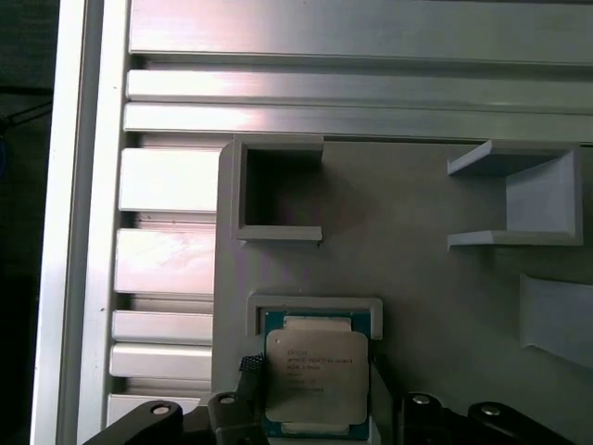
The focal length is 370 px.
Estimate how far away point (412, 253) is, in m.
0.17
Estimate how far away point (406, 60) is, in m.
0.18
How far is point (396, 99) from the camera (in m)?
0.18
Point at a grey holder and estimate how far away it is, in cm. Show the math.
Location: (540, 171)
Edges: (514, 141), (515, 243)
Apparent size = sqrt((515 - 514)**2 + (243 - 141)**2) = 102 px
Physical size ~ 3.7 cm
Depth = focal length * physical size / apparent size = 370 * 3.7 / 102 = 13.4 cm
